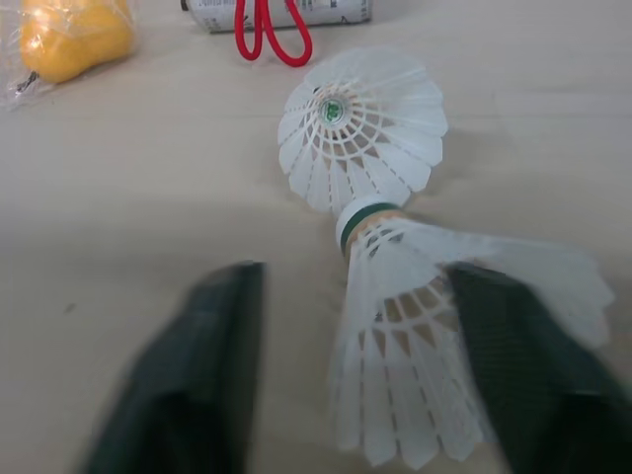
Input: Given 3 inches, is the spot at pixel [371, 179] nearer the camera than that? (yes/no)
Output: No.
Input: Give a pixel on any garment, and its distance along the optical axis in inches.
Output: Not in the image.
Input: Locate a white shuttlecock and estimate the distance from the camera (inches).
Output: [425, 336], 4.1 inches
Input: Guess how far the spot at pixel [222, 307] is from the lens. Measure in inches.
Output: Approximately 2.7 inches.
